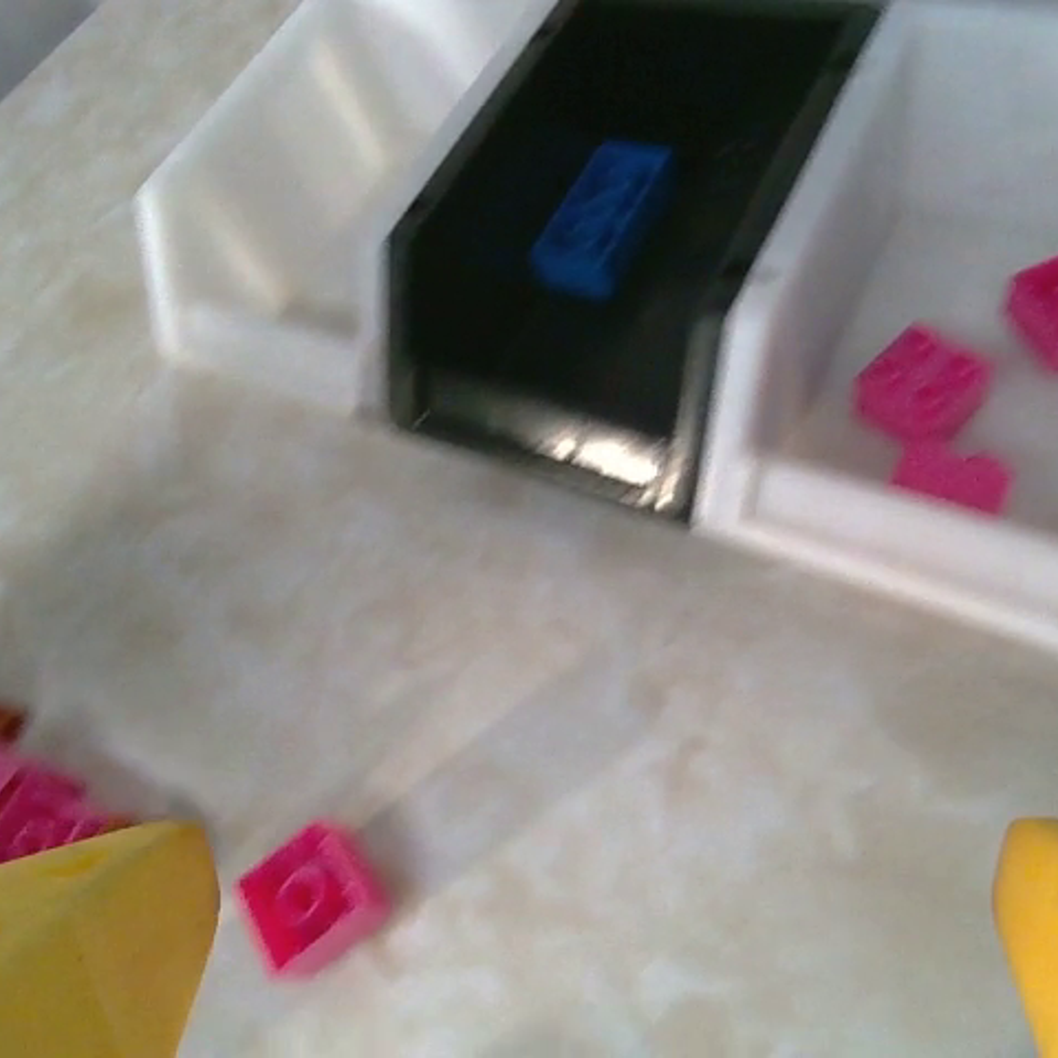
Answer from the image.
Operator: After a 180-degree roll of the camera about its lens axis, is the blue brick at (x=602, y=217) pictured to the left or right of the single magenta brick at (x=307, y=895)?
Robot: left
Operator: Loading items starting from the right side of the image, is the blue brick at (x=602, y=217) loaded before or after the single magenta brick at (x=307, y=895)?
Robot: before
